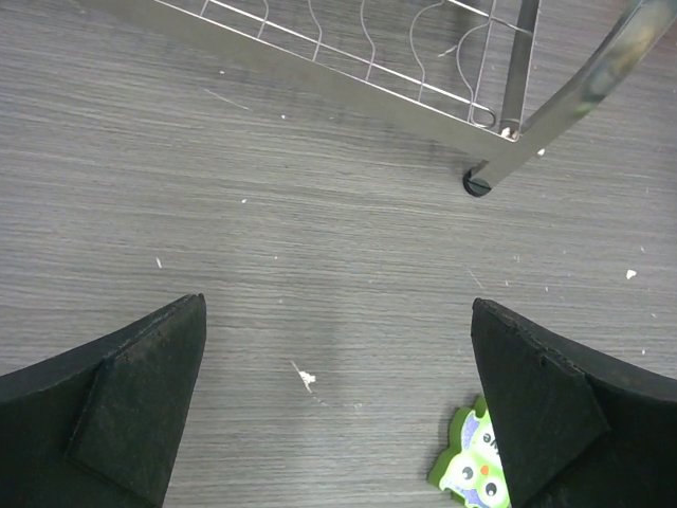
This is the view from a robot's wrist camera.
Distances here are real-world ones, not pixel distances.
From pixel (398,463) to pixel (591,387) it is 24.7 cm.
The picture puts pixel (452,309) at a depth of 33.0 cm.
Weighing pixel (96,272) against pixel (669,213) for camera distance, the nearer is pixel (96,272).
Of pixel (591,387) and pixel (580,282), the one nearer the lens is pixel (591,387).
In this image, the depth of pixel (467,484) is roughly 28.4 cm.
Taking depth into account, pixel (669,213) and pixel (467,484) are 29.9 cm apart.
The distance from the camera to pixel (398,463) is 29.6 cm.
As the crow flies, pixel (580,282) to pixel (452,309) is 11.5 cm.
